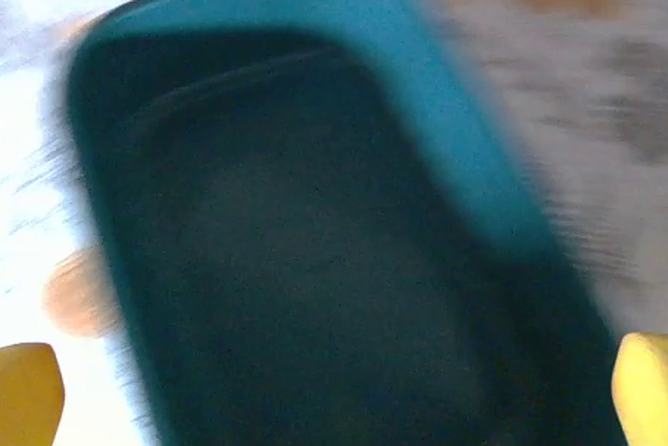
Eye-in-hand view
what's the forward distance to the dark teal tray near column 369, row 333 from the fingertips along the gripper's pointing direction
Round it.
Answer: 13cm
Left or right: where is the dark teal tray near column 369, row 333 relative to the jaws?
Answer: Right
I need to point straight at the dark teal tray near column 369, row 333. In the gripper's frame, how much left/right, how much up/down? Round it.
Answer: Right 2cm, then down 11cm
